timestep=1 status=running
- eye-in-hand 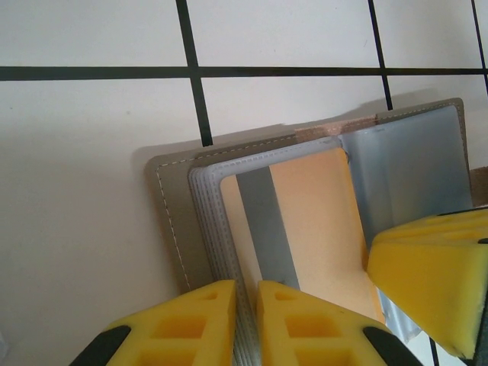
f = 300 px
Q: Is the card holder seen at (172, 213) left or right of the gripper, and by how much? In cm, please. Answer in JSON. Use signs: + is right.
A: {"right_cm": -2.4}
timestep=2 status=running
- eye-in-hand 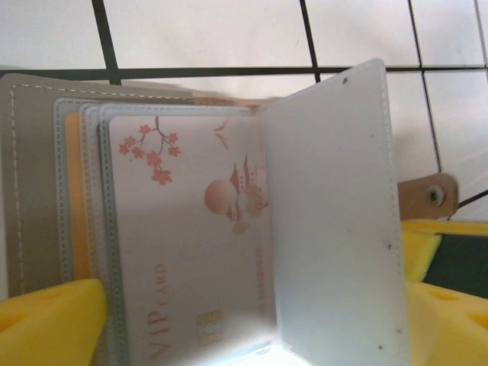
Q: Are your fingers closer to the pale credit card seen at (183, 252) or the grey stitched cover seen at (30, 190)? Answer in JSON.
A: {"estimate": "pale credit card"}
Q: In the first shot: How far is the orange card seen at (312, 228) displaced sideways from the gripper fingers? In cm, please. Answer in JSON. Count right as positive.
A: {"right_cm": 2.3}
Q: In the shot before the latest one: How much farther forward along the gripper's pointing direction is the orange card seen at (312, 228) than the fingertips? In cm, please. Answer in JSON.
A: {"estimate_cm": 1.9}
